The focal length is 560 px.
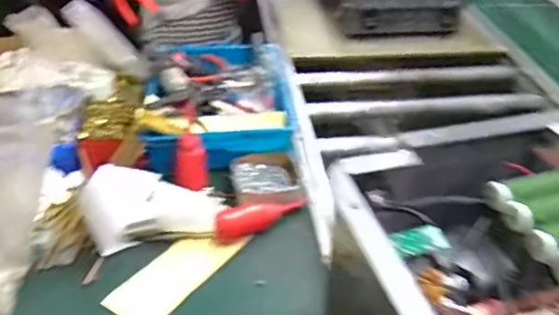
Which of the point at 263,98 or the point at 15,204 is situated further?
the point at 263,98

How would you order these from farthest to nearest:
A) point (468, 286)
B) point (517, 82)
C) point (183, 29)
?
point (183, 29) → point (517, 82) → point (468, 286)

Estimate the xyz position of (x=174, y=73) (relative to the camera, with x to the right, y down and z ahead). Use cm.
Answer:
(-20.5, -16.5, 110.8)

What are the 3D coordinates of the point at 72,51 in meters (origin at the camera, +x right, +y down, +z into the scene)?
(-0.448, -0.229, 1.229)

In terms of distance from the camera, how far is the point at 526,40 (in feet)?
5.395

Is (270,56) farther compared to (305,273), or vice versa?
(270,56)

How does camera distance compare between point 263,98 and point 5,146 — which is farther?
point 263,98

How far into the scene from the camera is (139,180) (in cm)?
86.7

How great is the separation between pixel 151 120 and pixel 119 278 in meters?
0.285

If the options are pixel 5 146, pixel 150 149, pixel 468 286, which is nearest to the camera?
pixel 468 286

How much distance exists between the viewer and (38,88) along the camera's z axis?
1070mm

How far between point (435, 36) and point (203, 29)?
0.666m

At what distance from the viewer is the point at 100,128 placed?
1043 millimetres

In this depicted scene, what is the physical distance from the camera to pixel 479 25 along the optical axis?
5.532ft

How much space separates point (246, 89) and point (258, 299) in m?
0.502

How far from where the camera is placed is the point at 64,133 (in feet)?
3.366

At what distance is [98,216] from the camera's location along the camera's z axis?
0.811 m

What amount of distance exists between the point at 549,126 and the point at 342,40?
3.608 feet

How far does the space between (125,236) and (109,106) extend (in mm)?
343

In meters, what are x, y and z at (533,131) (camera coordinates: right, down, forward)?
(0.281, -0.028, 0.613)

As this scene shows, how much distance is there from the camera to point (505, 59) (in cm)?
149.1

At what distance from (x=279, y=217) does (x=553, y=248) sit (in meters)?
0.481

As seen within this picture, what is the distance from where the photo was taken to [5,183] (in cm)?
77.2
